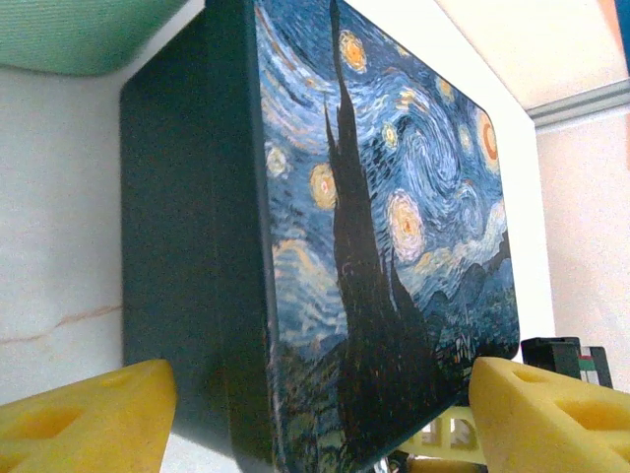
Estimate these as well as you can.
Give me the depth of the box @ (384, 246). [millimeters] Digits only.
=> 109
The point at (406, 62) is how far from the box @ (384, 246), in millimeters? Digits only.
=> 72
Determine the additional camera distance of the point at (406, 62) over the point at (308, 175). [millimeters] Digits only.
=> 47
Please compare the point at (139, 99) and the point at (591, 168) and say which is nearer to the camera.
=> point at (139, 99)
farther from camera: the point at (301, 413) or the point at (442, 359)?
=> point at (442, 359)
